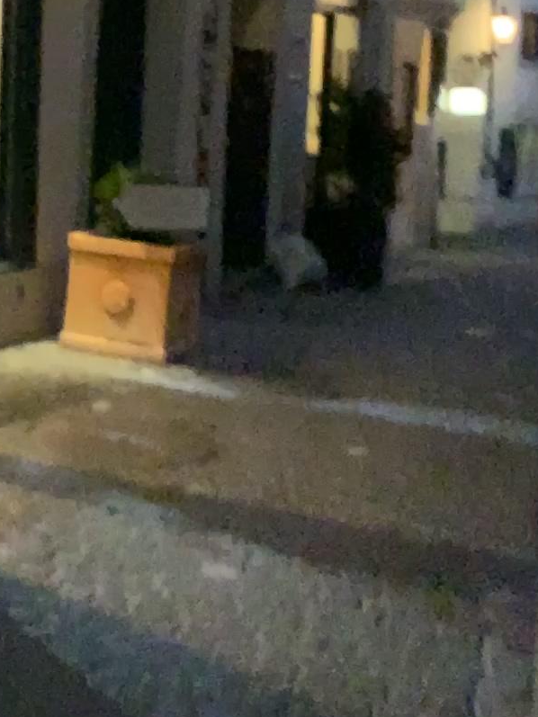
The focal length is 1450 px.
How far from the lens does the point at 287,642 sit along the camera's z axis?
3463 mm

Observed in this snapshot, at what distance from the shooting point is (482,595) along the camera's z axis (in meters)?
3.94

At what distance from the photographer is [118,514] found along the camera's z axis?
4221 millimetres

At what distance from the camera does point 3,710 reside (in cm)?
294
